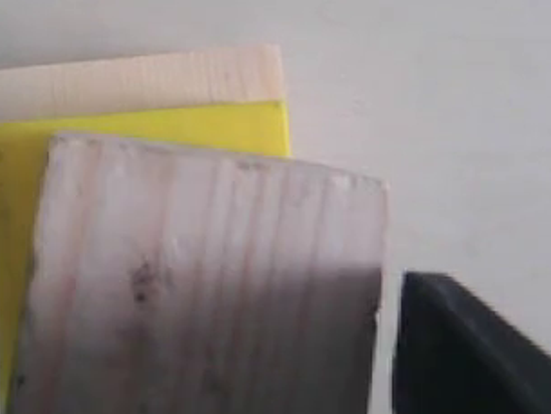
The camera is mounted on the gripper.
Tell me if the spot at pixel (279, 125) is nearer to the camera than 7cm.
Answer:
no
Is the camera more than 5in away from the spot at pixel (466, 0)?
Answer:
yes
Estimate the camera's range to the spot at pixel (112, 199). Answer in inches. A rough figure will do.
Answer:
approximately 5in
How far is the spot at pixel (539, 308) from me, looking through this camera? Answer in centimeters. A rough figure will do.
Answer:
approximately 33cm
